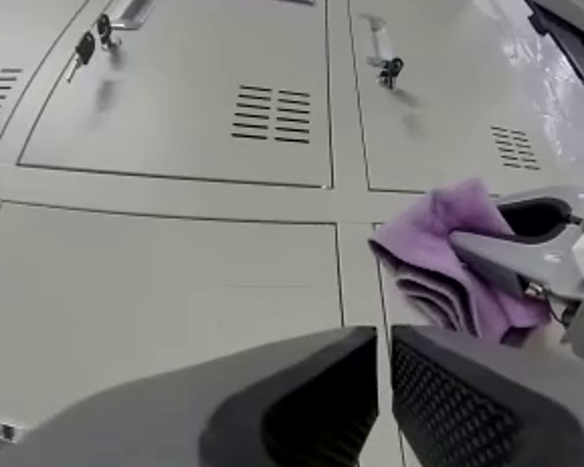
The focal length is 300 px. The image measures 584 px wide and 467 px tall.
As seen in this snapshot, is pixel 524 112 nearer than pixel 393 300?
No

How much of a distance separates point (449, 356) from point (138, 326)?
0.189 m

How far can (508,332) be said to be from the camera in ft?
0.613

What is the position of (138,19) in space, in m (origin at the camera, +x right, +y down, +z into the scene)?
(-0.183, -0.220, 0.284)

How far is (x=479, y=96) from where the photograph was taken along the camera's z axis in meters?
0.321

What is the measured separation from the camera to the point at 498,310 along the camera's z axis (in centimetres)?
18.7

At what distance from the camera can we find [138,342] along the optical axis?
7.80 inches

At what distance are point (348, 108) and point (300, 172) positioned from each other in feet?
0.302

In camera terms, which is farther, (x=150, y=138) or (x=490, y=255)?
(x=150, y=138)

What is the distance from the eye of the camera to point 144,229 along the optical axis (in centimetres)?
22.1

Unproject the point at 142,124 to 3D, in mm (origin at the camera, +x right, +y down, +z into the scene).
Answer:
(-128, -85, 246)

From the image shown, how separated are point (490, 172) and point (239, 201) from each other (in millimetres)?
258

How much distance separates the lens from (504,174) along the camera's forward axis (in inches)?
11.08

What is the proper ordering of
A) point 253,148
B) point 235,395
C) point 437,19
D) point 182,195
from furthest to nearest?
point 437,19
point 253,148
point 182,195
point 235,395

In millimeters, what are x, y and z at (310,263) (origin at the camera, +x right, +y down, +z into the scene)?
(13, 22, 228)

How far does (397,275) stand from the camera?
0.231 metres

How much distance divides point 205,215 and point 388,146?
0.173m

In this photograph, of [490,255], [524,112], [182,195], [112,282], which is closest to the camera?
[490,255]

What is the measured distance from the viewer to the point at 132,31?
0.910 feet

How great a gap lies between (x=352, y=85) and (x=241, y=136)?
0.434ft

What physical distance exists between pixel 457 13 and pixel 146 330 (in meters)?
0.616

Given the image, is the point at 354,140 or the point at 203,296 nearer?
the point at 203,296

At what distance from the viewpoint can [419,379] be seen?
0.300 ft
